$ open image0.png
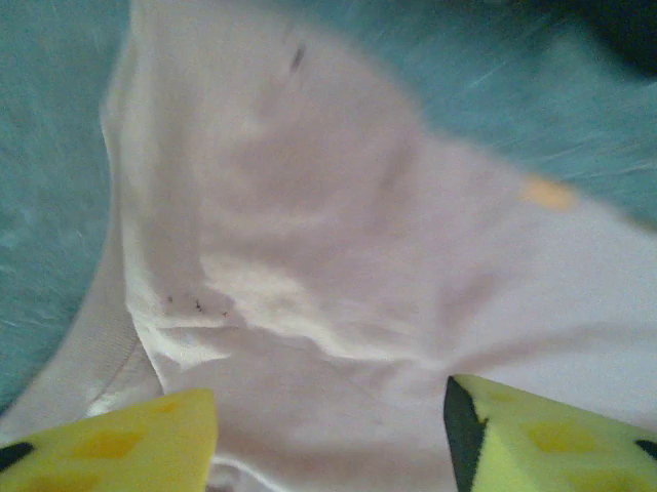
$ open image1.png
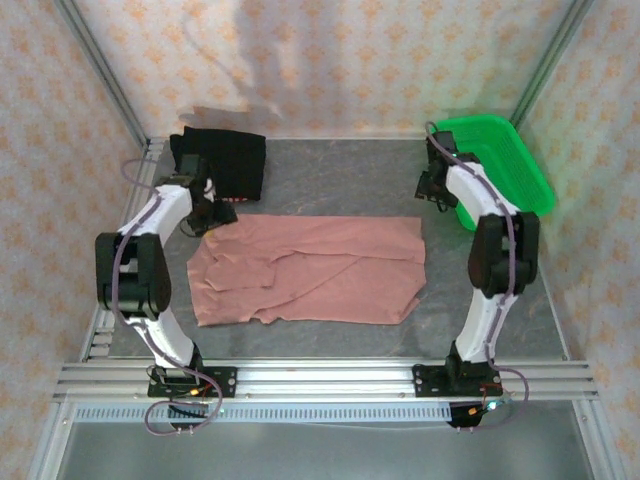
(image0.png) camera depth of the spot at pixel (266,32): 13.5 cm
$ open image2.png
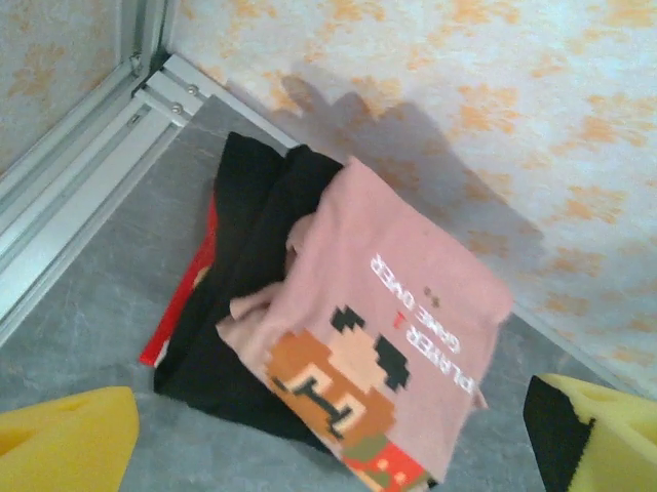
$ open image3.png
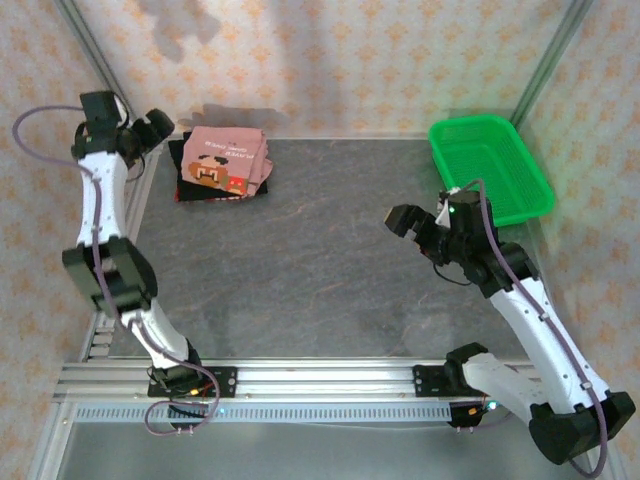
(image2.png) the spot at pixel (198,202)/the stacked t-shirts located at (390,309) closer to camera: The stacked t-shirts located at (390,309)
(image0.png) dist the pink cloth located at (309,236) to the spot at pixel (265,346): 4.8 cm
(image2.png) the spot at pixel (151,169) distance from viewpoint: 35.7 cm
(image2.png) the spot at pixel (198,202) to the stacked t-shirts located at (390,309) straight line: 19.8 cm
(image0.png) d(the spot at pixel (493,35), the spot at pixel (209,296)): 14.4 cm
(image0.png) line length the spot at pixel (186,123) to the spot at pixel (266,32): 4.1 cm
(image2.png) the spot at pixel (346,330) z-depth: 27.5 cm
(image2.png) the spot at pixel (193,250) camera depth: 35.4 cm
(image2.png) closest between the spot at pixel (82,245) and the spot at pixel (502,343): The spot at pixel (82,245)
